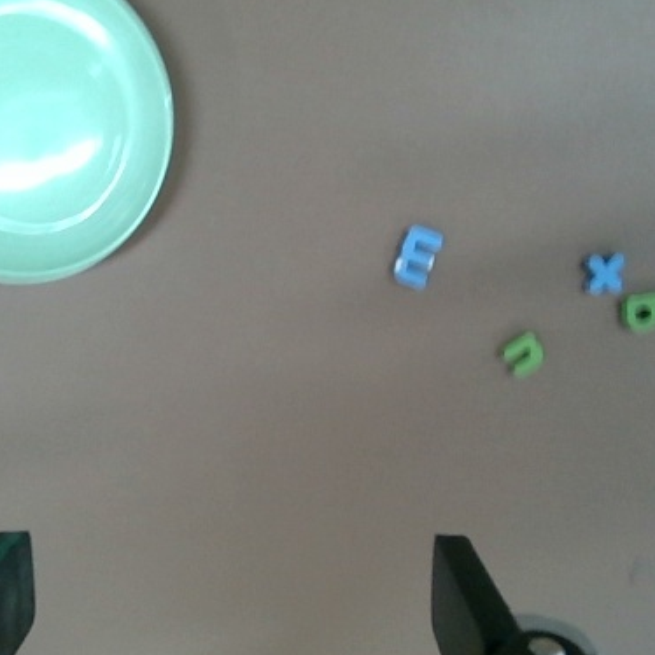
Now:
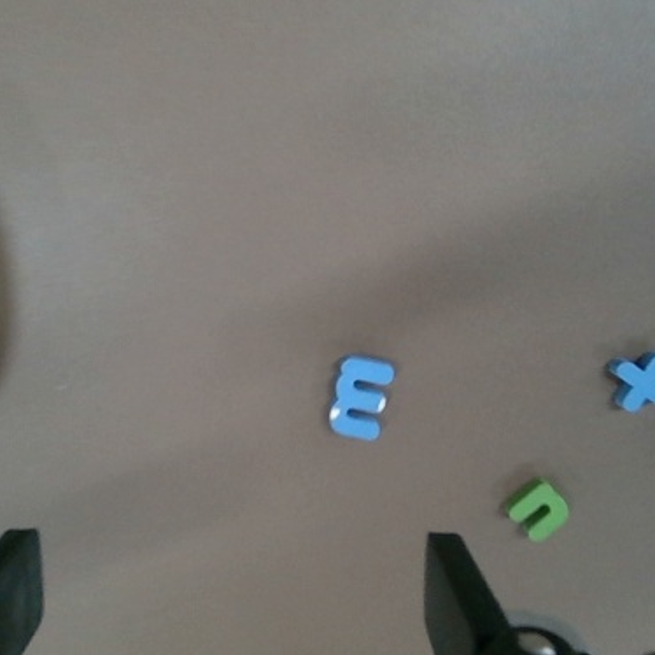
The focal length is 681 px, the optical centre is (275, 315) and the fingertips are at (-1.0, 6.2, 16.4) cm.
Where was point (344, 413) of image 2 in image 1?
[404, 267]
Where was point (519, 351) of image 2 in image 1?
[526, 239]
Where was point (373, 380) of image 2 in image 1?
[428, 246]
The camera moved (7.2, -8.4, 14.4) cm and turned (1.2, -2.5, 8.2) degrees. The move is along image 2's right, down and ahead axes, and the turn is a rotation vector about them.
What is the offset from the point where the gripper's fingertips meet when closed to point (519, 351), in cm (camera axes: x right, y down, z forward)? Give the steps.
In image 1: (526, 239)
Lens distortion: small
With the camera's turn undone = (526, 239) rotated by (-1.2, 2.5, -8.2) degrees = (547, 215)
Disparity in y = 215 - 351 = -136 px
Pixels from centre = 215 - 315 = -100 px
Depth = (focal length * move down - pixels from centre * move ahead) / disparity = (681 * (-8.4) - (-100) * 14.4) / (-136) = (-5720.4 - (-1440)) / (-136) = -4280.4 / (-136) = 31.5 cm
Right of the camera = (x - centre x) * depth / focal length = (519 - 275) * 31.5 / 681 = 11.3 cm
Down from the camera = (y - centre y) * depth / focal length = (351 - 315) * 31.5 / 681 = 1.7 cm
From the fingertips = (right, down, depth) - fingertips = (11.3, 1.7, 31.5) - (-1.0, 6.2, 16.4) = (12.3, -4.5, 15.1) cm
Is that point where the fingertips would close? no
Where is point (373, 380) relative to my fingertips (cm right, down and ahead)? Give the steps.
In image 1: (428, 246)
Lens distortion: small
With the camera's turn undone = (428, 246) rotated by (-1.2, 2.5, -8.2) degrees = (449, 236)
Disparity in y = 236 - 380 = -144 px
Pixels from centre = 236 - 315 = -79 px
Depth = (focal length * move down - pixels from centre * move ahead) / disparity = (681 * (-8.4) - (-79) * 14.4) / (-144) = (-5720.4 - (-1137.6)) / (-144) = -4582.8 / (-144) = 31.8 cm
Right of the camera = (x - centre x) * depth / focal length = (373 - 275) * 31.8 / 681 = 4.6 cm
Down from the camera = (y - centre y) * depth / focal length = (380 - 315) * 31.8 / 681 = 3.0 cm
From the fingertips = (right, down, depth) - fingertips = (4.6, 3.0, 31.8) - (-1.0, 6.2, 16.4) = (5.6, -3.2, 15.4) cm
Is that point where the fingertips would close? no
